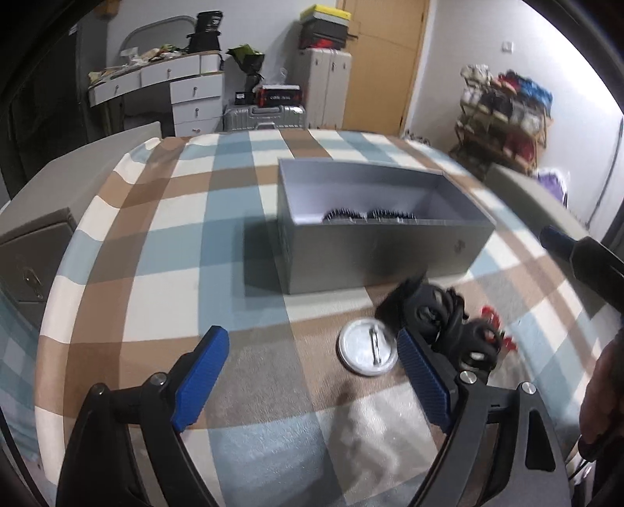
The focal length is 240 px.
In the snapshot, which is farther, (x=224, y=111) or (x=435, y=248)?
(x=224, y=111)

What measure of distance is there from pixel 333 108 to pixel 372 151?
4.240 ft

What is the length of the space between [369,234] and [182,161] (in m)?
0.34

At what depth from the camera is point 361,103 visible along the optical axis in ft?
6.06

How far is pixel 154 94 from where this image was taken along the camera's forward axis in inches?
45.67

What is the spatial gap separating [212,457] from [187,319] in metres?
0.10

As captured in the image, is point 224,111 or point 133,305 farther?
point 224,111

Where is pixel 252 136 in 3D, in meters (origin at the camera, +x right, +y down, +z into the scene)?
(-0.120, -0.260, 0.421)

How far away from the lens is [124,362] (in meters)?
0.12

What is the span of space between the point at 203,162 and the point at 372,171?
0.27 metres

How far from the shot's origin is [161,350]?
131 millimetres

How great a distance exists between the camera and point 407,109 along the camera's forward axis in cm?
194.7

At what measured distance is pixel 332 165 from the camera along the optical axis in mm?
205

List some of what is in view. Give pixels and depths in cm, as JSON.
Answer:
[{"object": "open grey box", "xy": [374, 250], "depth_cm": 15.6}, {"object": "bench", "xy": [164, 250], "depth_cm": 19.2}, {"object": "round silver pin badge", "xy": [368, 350], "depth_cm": 14.8}]

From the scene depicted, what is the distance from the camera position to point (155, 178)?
285 mm

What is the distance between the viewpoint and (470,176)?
1.444 ft

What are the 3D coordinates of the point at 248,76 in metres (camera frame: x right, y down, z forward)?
(-0.476, -1.403, 1.312)

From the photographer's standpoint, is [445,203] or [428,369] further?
[445,203]
